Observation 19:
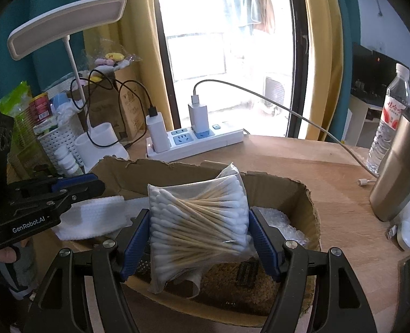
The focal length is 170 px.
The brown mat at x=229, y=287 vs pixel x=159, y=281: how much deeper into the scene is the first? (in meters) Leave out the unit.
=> 0.023
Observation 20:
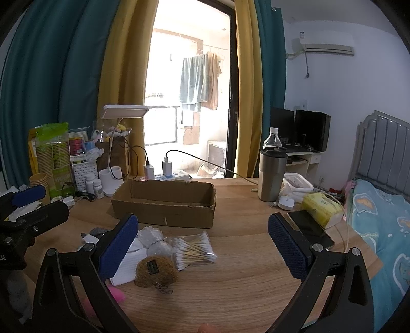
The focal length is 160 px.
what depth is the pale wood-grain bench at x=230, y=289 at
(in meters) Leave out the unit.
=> 0.201
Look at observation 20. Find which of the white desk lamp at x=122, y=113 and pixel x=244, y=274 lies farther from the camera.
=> white desk lamp at x=122, y=113
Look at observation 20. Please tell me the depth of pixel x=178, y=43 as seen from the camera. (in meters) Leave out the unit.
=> 1.532
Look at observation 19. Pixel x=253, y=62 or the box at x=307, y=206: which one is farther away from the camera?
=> pixel x=253, y=62
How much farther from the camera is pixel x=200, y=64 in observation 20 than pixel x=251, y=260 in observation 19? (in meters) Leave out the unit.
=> 1.440
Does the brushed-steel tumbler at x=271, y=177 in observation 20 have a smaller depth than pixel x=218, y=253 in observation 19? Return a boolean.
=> False
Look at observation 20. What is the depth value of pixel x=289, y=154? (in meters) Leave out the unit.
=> 1.212
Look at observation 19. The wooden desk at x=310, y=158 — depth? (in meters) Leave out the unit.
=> 0.268
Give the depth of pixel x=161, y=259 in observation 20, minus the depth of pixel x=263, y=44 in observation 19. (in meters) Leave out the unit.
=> -0.848
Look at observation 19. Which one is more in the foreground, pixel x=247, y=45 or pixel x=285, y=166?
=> pixel x=285, y=166
